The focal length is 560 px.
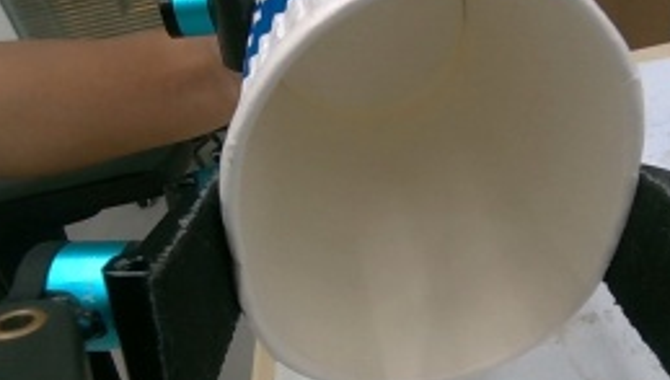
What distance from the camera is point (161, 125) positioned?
0.362 meters

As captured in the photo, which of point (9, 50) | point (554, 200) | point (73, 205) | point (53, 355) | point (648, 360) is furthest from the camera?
point (73, 205)

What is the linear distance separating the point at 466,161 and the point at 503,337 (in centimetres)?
5.0

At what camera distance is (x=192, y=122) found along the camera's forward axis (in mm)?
358

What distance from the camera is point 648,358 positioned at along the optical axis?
23.1 centimetres

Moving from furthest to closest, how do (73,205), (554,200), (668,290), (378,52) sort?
(73,205) → (378,52) → (554,200) → (668,290)

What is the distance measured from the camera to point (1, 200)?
0.424m

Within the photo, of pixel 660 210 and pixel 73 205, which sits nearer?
pixel 660 210

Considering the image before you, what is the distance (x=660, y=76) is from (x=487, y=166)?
0.445 meters

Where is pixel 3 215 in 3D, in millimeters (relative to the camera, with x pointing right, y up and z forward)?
(-237, -20, 424)

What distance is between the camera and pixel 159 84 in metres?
0.346

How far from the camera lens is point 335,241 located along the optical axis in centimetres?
13.2

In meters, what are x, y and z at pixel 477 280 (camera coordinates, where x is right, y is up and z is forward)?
(0.033, -0.021, 0.128)

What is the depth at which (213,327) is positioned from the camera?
8.9cm

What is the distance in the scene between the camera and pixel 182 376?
0.263ft

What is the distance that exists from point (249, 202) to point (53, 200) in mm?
377

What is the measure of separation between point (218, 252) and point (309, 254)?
31 mm

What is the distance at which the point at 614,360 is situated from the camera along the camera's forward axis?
0.234 m

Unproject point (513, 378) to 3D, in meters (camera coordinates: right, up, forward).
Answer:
(0.080, -0.084, 0.239)

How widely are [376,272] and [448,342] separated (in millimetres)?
24

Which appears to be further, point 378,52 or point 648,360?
point 648,360

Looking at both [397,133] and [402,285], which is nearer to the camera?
[402,285]

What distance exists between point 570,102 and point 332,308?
62 millimetres
